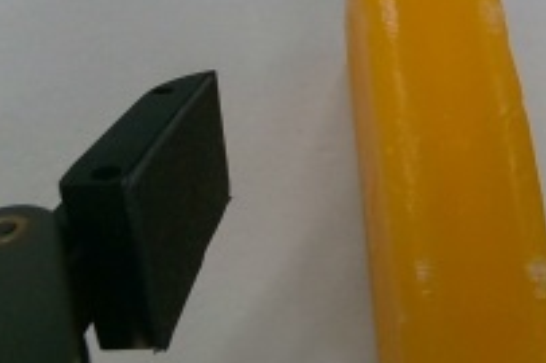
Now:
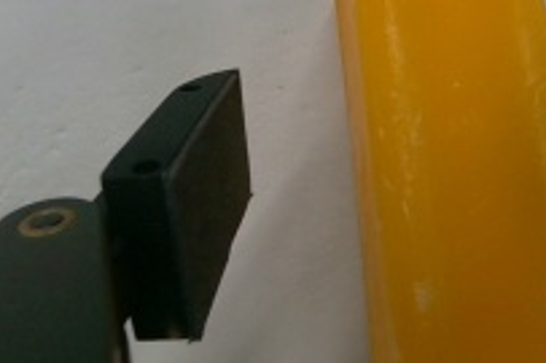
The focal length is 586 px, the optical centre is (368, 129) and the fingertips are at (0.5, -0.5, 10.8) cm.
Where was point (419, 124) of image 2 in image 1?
[419, 143]
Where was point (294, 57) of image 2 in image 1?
[312, 107]
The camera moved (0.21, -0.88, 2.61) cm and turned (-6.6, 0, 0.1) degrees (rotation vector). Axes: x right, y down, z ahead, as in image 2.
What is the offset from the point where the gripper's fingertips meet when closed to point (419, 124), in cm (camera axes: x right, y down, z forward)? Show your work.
In image 1: (419, 143)
Lens distortion: small
With the camera's turn undone = (419, 143) rotated by (6.6, 0, -0.1) degrees = (419, 75)
Shift in y = 75 - 124 = -49 px
Pixels from centre = 75 - 129 = -54 px
Depth = (focal length · move down - pixels from centre · move ahead) / shift = (586 · (-0.88) - (-54) · 2.61) / (-49) = (-515.68 - (-140.94)) / (-49) = -374.74 / (-49) = 7.6 cm
Right of the camera = (x - centre x) · depth / focal length = (419 - 368) · 7.6 / 586 = 0.7 cm
Down from the camera = (y - centre y) · depth / focal length = (124 - 129) · 7.6 / 586 = -0.1 cm
From the fingertips = (right, down, depth) - fingertips = (0.7, -0.1, 7.6) - (0.5, -0.5, 10.8) = (0.2, 0.4, -3.2) cm
Would the fingertips close on that exact spot? maybe
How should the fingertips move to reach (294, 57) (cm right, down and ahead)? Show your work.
In image 1: (312, 107)
Lens distortion: small
With the camera's turn undone = (312, 107) rotated by (6.6, 0, -0.1) degrees = (311, 39)
Shift in y = 39 - 57 = -18 px
Pixels from centre = 39 - 129 = -90 px
Depth = (focal length · move down - pixels from centre · move ahead) / shift = (586 · (-0.88) - (-90) · 2.61) / (-18) = (-515.68 - (-234.9)) / (-18) = -280.78 / (-18) = 15.6 cm
Right of the camera = (x - centre x) · depth / focal length = (294 - 368) · 15.6 / 586 = -2.0 cm
Down from the camera = (y - centre y) · depth / focal length = (57 - 129) · 15.6 / 586 = -1.9 cm
From the fingertips = (right, down, depth) - fingertips = (-2.0, -1.9, 15.6) - (0.5, -0.5, 10.8) = (-2.5, -1.4, 4.8) cm
Would the fingertips close on that exact spot? no
